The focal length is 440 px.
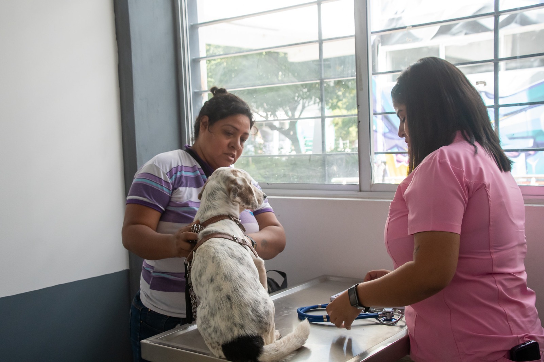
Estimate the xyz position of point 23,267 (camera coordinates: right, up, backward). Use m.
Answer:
(-1.25, -0.43, -2.22)

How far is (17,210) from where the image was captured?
220 cm

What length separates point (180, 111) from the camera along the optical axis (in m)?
3.04

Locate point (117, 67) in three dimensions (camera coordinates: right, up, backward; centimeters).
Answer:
(-95, 70, -271)

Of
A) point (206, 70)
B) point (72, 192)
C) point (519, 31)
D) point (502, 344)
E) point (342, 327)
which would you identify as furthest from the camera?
point (206, 70)

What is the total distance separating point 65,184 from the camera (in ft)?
7.90

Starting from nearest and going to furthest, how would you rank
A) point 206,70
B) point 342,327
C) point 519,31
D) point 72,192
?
point 342,327 → point 519,31 → point 72,192 → point 206,70

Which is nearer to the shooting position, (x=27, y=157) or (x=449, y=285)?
(x=449, y=285)

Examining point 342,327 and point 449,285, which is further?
point 342,327

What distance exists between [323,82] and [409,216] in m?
1.56

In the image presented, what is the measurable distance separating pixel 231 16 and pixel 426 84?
196cm

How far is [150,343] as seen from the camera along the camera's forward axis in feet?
4.87

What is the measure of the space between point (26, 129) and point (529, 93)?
241cm

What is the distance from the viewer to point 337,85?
252 centimetres

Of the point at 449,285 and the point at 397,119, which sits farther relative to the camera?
the point at 397,119

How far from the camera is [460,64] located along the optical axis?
2111 mm

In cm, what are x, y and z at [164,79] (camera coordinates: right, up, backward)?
(-71, 67, -292)

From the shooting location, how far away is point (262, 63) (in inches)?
111

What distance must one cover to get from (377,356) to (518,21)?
1617 mm

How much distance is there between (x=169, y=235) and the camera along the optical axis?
1621 mm

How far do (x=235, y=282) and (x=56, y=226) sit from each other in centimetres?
151

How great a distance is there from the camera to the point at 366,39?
2.32 metres

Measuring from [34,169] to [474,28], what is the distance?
2.29 meters
